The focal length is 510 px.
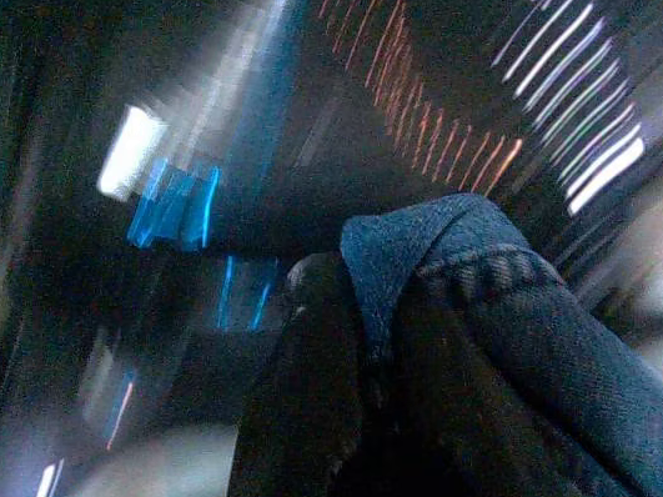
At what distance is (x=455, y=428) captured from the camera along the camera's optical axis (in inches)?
2.39

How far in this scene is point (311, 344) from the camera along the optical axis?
0.068 m

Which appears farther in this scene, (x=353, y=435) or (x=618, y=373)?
(x=618, y=373)

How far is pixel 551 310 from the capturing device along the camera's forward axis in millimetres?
92

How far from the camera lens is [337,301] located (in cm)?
7.7

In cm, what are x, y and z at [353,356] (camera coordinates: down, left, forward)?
(1.4, -0.3, 6.7)

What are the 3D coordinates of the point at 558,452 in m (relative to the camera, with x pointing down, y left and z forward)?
(0.033, -0.037, 0.083)

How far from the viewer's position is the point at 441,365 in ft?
0.226

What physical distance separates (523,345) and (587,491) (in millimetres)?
24

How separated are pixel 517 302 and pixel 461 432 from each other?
3.9 cm

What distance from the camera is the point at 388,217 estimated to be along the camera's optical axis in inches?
3.97

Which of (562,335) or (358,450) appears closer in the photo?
(358,450)

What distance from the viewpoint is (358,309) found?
0.081 meters

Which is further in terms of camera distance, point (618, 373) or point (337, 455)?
point (618, 373)

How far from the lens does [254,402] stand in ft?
0.213

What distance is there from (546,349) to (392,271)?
30 mm

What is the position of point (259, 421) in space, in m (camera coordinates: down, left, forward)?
(0.021, 0.009, 0.062)

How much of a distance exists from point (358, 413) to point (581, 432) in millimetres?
46

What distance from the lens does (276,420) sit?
61 millimetres

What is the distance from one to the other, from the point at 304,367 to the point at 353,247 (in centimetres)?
3.3
